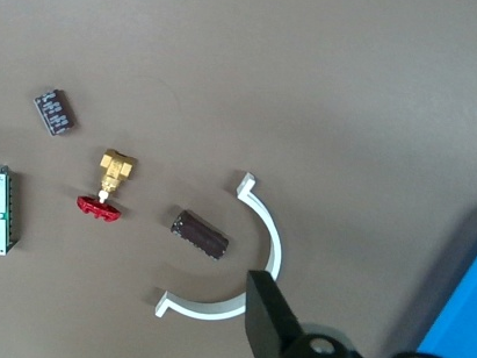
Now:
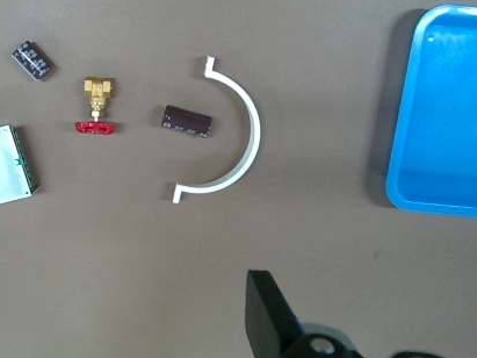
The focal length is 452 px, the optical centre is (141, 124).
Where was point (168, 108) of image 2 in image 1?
[186, 214]
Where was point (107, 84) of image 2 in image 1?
[127, 167]
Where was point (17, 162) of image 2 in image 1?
[2, 216]
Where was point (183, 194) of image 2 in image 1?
[169, 310]
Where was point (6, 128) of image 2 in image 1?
[1, 177]
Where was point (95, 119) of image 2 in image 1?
[101, 200]
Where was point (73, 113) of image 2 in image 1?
[80, 180]
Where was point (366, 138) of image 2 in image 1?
[391, 320]
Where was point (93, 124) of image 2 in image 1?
[96, 207]
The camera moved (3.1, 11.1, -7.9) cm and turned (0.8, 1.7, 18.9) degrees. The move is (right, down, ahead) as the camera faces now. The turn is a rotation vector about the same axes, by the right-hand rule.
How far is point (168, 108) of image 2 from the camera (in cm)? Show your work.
In image 1: (186, 214)
Lens distortion: small
Without the rotation = (186, 214) rotated by (-0.8, -1.7, -18.9) degrees = (201, 203)
Shift in y = 203 - 108 = 95 px
Pixels from centre = 203 - 124 = 79 px
Depth = (focal length * move down - pixels from centre * move ahead) / shift = (452 * 11.1 - 79 * (-7.9)) / 95 = (5017.2 - (-624.1)) / 95 = 5641.3 / 95 = 59.4 cm
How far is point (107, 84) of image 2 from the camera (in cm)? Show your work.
In image 1: (127, 167)
Lens distortion: small
Without the rotation = (127, 167) rotated by (-0.8, -1.7, -18.9) degrees = (130, 178)
Shift in y = 178 - 84 = 94 px
Pixels from centre = 178 - 124 = 54 px
Depth = (focal length * move down - pixels from centre * move ahead) / shift = (452 * 11.1 - 54 * (-7.9)) / 94 = (5017.2 - (-426.6)) / 94 = 5443.8 / 94 = 57.9 cm
